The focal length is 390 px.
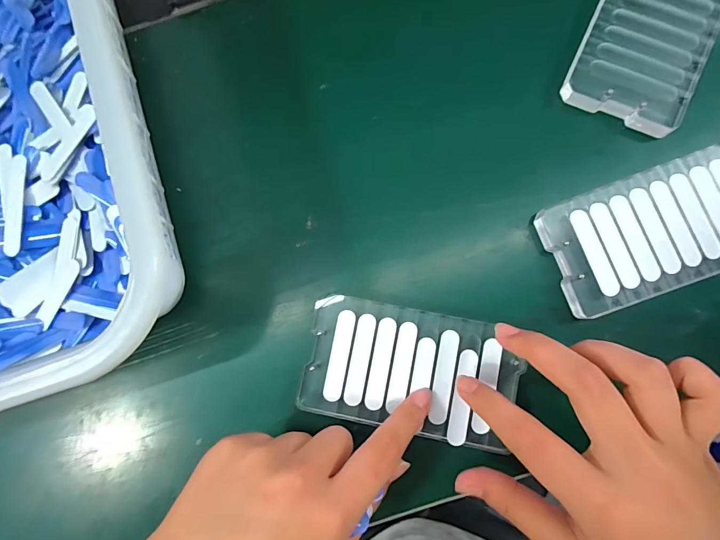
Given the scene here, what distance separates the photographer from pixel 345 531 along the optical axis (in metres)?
0.162

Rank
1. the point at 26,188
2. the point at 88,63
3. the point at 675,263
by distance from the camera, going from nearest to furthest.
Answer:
1. the point at 88,63
2. the point at 675,263
3. the point at 26,188

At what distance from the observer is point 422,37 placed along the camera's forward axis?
0.260 meters

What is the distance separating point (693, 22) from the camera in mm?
226

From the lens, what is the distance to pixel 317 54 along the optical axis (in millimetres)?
257

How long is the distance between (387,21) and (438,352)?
22.1cm

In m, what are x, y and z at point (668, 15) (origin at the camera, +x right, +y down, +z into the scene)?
(0.187, -0.154, 0.229)

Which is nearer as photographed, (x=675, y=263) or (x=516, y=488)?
(x=516, y=488)

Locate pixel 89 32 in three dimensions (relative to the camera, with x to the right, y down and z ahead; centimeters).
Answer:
(-12.2, -10.7, 17.8)

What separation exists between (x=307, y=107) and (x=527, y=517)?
0.262 meters

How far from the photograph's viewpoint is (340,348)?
223mm

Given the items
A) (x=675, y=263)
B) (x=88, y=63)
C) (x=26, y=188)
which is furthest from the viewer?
(x=26, y=188)

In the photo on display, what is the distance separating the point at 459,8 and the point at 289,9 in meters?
0.115

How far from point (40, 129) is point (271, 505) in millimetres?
260

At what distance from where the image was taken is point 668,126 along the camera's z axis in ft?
0.744

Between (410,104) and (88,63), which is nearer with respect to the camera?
(88,63)

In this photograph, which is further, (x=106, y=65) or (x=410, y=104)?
(x=410, y=104)

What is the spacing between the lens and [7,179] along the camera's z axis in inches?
9.43

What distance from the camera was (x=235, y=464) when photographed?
0.172 m

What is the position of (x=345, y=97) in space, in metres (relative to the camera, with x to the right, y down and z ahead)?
(-0.009, -0.114, 0.256)

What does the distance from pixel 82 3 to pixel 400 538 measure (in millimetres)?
389

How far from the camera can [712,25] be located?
0.737ft

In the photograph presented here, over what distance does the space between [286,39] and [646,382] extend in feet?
0.922
